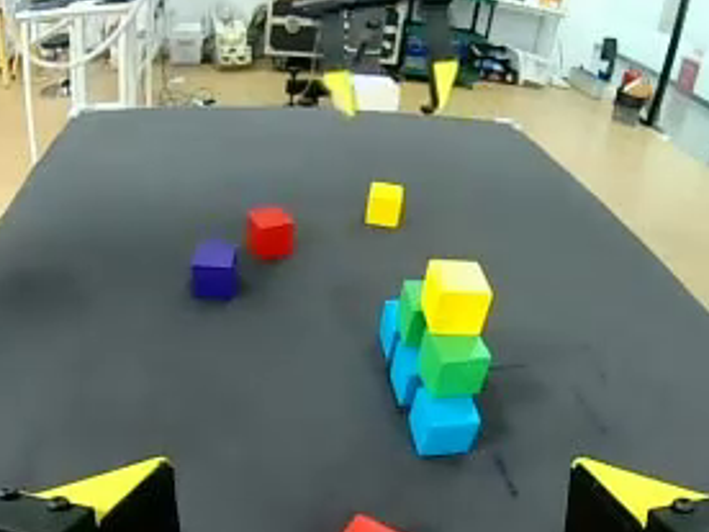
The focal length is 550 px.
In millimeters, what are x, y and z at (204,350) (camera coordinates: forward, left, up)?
(349, 100, -56)

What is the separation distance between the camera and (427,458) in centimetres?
29.7

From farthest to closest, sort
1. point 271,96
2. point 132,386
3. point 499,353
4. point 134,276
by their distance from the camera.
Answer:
point 271,96 > point 134,276 > point 499,353 > point 132,386

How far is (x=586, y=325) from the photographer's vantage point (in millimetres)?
420

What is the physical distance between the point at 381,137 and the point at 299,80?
8.662ft

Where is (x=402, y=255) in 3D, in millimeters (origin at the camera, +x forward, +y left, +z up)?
(476, -41, 9)

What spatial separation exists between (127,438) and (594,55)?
5.337 m

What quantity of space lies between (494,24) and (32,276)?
4719 millimetres

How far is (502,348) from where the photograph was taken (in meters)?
0.385

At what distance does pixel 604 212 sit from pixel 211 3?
4022mm

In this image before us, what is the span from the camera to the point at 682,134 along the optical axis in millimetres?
3684

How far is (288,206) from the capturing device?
0.526 m

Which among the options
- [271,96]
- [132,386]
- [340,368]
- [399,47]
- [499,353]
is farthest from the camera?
[399,47]

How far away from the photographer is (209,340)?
0.358 m

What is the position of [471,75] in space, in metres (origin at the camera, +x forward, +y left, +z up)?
(4.110, -0.920, 1.534)

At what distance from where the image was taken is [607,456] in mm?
305

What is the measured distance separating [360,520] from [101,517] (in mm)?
175

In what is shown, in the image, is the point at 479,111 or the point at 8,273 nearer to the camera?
the point at 8,273

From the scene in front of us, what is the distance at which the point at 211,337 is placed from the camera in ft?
1.182

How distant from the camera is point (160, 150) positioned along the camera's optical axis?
0.603 meters

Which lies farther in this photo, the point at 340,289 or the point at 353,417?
the point at 340,289

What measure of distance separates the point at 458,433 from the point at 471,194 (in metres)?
0.362

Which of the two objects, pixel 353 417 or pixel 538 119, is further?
pixel 538 119
